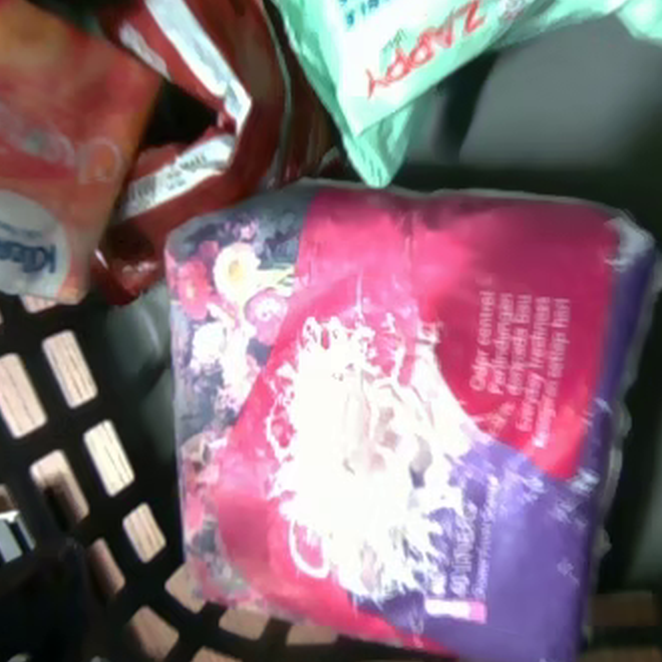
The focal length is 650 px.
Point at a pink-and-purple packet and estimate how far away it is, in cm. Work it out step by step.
Position in the image: (410, 325)
Endpoints: (172, 351), (616, 452)
Apparent size = sqrt((616 - 172)^2 + (452 - 351)^2) = 455 px
Real size ≈ 11.8 cm
Distance = focal length * real size / apparent size = 650 * 11.8 / 455 = 16.9 cm
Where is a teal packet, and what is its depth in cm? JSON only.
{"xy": [384, 37], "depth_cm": 15.2}
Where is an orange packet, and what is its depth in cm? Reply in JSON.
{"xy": [15, 147], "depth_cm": 16.9}
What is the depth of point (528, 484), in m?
0.157
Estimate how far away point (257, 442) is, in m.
0.175
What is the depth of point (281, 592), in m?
0.189
